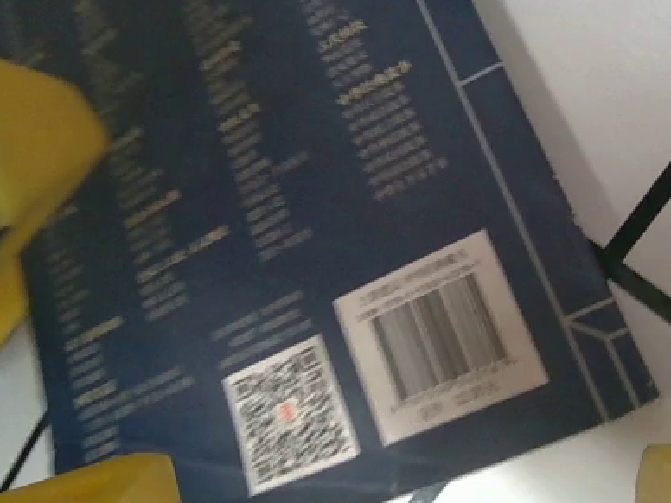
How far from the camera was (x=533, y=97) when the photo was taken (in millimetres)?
131

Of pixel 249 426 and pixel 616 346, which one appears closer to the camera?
pixel 616 346

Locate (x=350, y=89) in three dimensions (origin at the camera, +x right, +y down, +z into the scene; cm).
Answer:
(0.3, -3.4, 14.3)

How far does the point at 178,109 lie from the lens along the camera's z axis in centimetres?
16.5

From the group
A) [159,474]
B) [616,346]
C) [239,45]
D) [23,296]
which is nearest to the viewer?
[159,474]

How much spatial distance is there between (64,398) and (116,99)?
74 millimetres

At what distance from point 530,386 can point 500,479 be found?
22 millimetres

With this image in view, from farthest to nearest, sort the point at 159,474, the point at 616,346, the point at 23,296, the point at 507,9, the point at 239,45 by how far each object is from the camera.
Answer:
the point at 23,296 → the point at 239,45 → the point at 507,9 → the point at 616,346 → the point at 159,474

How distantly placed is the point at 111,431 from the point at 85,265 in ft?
0.133

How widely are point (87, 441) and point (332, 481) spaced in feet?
0.210

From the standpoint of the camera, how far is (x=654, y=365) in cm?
11.5

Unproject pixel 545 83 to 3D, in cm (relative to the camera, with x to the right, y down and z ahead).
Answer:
(4.1, -3.3, 13.0)

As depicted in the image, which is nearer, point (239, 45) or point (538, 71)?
point (538, 71)

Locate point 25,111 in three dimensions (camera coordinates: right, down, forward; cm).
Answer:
(-5.1, -2.3, 11.7)

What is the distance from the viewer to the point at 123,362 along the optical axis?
0.162 meters

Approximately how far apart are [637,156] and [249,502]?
0.333 feet

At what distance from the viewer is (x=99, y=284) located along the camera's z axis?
0.169 metres

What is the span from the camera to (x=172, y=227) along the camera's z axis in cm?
16.0

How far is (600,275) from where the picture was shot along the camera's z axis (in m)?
0.117

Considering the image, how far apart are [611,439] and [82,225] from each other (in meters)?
0.131

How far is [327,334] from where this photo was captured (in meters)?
0.138

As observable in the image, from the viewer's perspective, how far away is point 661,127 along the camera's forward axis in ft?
0.385
